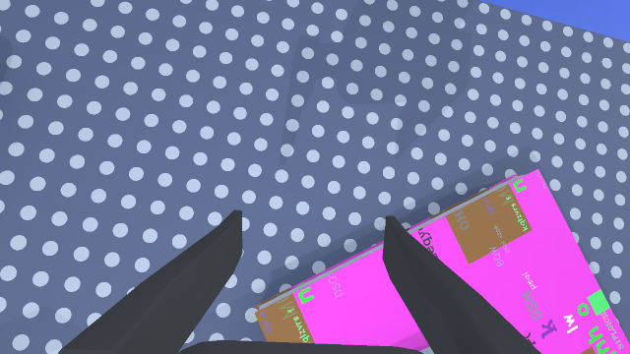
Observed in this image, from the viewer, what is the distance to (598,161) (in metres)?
0.28

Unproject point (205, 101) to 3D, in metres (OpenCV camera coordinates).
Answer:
(-0.074, -0.051, 0.244)

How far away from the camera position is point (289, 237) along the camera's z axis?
0.784 ft

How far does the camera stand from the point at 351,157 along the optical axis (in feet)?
0.83

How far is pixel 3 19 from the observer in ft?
0.77

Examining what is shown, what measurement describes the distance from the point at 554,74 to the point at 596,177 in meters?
0.09

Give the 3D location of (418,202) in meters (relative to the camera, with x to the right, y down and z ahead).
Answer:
(0.073, 0.018, 0.254)

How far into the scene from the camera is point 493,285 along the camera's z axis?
229 millimetres

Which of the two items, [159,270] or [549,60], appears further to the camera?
[549,60]

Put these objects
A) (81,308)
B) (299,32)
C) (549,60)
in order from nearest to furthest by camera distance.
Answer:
(81,308)
(299,32)
(549,60)

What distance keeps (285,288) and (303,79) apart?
14.3 cm

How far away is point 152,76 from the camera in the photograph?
24.2 cm

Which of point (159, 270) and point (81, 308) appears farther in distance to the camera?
point (81, 308)

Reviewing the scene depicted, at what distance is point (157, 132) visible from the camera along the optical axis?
0.779ft

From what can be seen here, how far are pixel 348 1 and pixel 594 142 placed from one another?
21.7 cm

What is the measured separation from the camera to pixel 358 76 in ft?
0.86

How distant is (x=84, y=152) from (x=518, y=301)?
290 millimetres

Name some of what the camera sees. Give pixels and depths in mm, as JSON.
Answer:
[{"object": "book", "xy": [488, 254], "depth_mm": 231}]
